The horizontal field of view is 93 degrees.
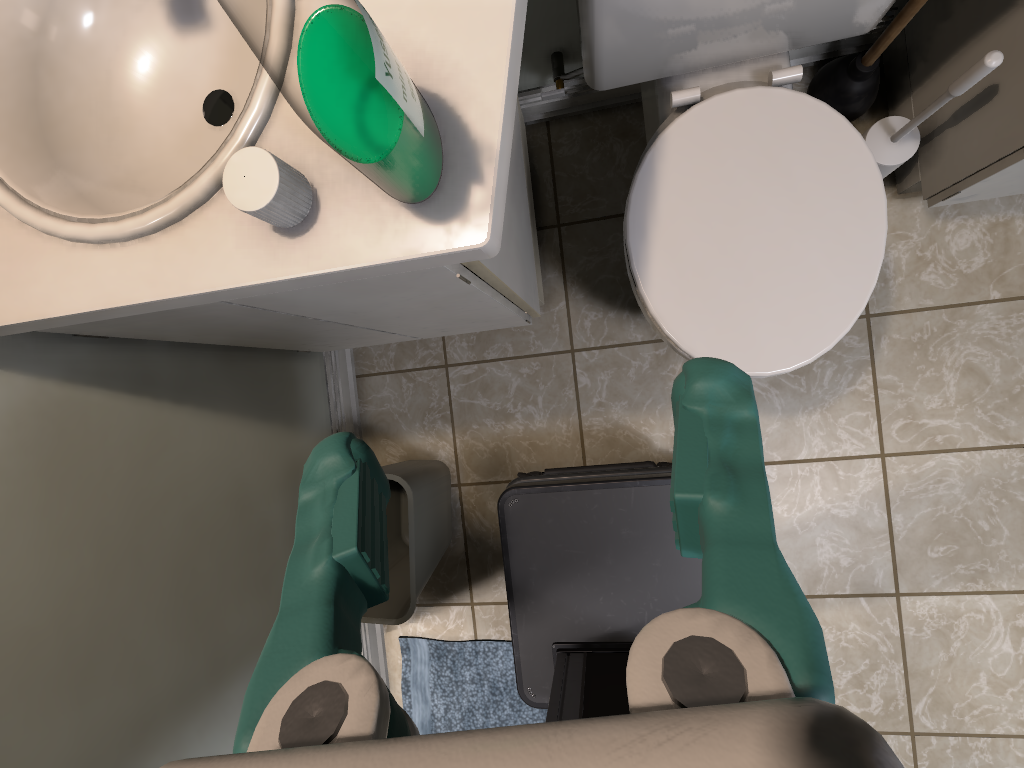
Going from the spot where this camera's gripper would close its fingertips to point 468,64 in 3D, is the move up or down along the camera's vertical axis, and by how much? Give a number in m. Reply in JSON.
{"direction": "up", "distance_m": 0.243}

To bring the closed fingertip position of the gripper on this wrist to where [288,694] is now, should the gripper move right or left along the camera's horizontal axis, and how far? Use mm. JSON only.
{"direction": "left", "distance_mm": 33}

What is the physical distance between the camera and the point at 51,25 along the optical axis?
1.613 feet

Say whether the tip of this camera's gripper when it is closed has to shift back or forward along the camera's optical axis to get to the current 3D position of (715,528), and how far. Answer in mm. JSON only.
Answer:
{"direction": "back", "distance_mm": 47}

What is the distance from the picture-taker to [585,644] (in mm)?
939

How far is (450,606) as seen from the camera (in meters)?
1.257

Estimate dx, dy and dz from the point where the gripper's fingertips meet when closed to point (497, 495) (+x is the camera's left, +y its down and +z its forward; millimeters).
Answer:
(39, 268, 1105)

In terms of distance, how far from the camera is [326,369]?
3.939ft

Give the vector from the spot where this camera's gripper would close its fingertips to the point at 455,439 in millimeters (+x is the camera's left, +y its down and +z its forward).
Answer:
(146, 130, 1123)

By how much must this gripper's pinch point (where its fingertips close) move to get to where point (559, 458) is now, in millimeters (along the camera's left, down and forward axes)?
(-114, 170, 1073)

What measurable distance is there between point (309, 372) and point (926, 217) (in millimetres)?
1393

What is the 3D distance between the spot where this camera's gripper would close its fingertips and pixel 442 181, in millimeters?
292

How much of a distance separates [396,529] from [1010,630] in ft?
4.482

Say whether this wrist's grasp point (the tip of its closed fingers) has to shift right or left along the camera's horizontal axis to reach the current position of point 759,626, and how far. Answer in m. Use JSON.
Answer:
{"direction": "right", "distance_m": 0.029}

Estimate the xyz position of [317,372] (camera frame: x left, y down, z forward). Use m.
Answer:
(0.465, -0.027, 1.171)

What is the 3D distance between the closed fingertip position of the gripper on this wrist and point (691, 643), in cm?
6.9

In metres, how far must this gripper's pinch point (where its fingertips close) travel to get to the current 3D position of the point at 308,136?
0.364

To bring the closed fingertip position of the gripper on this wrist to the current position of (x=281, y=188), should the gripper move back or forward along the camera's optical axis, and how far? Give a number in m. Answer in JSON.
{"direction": "forward", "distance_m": 0.222}

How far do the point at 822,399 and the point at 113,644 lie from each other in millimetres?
1327

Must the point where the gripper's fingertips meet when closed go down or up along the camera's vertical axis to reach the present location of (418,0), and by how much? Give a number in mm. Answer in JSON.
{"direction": "up", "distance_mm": 294}
